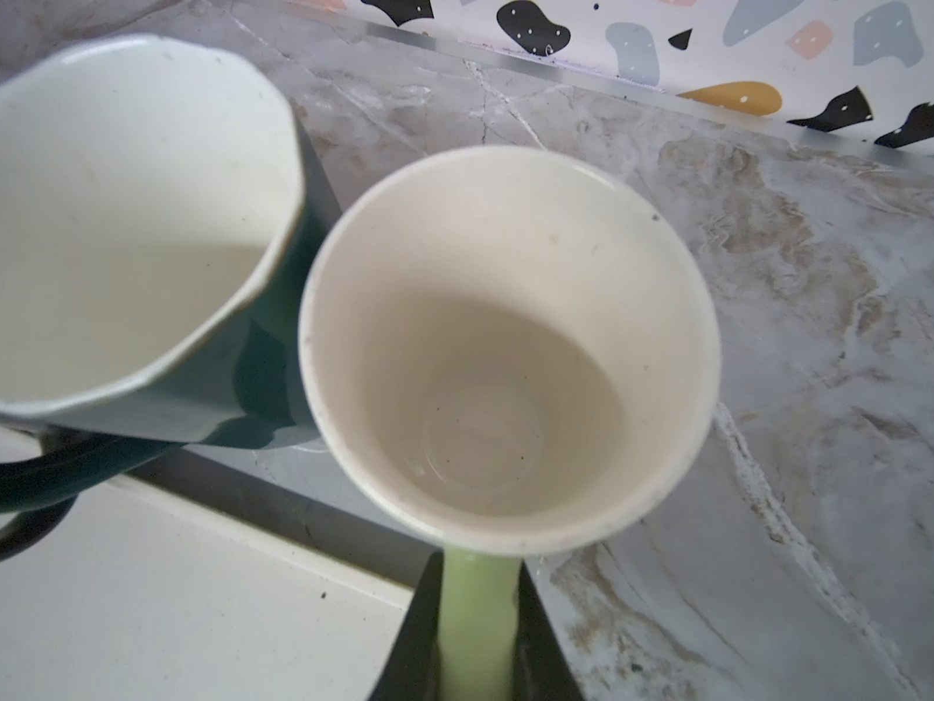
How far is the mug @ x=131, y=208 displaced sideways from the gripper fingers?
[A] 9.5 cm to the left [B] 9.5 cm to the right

A

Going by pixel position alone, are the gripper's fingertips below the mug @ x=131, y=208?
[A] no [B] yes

B

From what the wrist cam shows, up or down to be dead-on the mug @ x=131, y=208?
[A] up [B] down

A

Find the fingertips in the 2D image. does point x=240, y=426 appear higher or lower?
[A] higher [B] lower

A

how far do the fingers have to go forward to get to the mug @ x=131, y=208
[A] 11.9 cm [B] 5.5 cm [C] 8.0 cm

B

